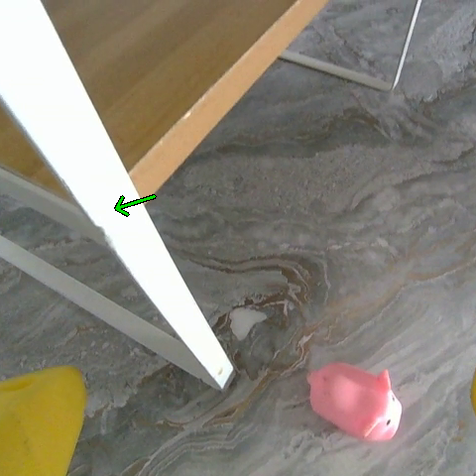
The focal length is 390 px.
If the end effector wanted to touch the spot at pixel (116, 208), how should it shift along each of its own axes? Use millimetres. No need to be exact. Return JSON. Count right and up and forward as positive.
{"right_mm": -32, "up_mm": 44, "forward_mm": 3}

